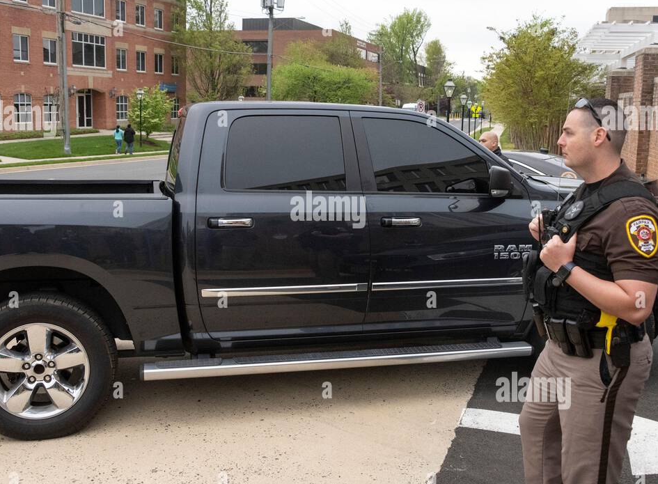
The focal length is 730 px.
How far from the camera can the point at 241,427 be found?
4.48 metres

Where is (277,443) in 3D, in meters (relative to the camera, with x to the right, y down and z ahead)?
(-0.30, 1.19, 4.26)

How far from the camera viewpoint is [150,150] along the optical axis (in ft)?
130

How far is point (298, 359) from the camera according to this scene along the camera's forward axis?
4.46 metres

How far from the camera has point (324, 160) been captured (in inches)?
185

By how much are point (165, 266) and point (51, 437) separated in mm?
1203

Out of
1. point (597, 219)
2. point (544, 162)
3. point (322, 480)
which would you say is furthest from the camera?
point (544, 162)

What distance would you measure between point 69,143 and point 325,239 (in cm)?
3363

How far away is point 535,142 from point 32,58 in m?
31.3

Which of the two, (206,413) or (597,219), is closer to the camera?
(597,219)

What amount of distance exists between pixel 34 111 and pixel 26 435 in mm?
43863

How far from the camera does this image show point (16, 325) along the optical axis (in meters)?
4.11

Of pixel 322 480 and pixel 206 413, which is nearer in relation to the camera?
pixel 322 480

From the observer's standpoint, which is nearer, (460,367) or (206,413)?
(206,413)

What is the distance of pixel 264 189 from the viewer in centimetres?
453

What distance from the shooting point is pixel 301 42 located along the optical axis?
75943 mm

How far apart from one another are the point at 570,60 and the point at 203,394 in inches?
866

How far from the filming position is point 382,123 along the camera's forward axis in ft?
15.9

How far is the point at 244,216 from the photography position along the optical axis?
14.4 feet

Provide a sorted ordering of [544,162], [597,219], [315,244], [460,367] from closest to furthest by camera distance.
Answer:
1. [597,219]
2. [315,244]
3. [460,367]
4. [544,162]

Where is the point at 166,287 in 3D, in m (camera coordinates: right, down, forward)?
(-0.96, 0.27, 4.31)

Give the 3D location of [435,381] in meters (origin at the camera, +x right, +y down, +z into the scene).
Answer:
(0.78, 1.02, 5.29)

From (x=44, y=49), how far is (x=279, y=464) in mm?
45642
